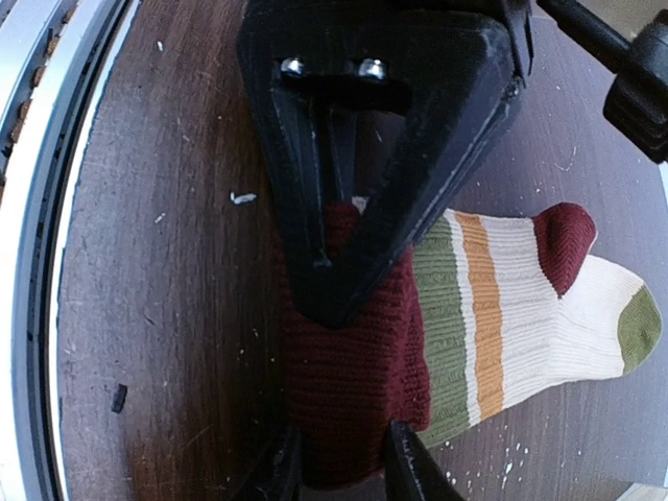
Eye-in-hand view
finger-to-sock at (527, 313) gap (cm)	10.2
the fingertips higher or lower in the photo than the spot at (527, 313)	lower
